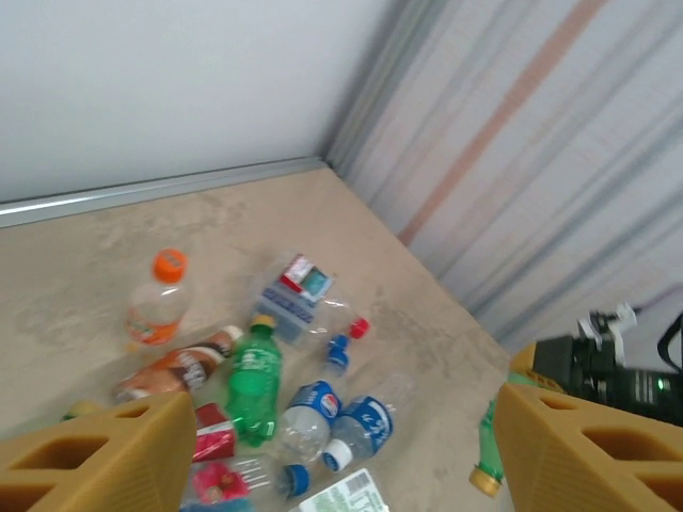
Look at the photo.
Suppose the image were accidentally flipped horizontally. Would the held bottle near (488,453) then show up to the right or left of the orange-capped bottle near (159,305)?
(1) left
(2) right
1
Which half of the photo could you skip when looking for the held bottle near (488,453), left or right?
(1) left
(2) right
1
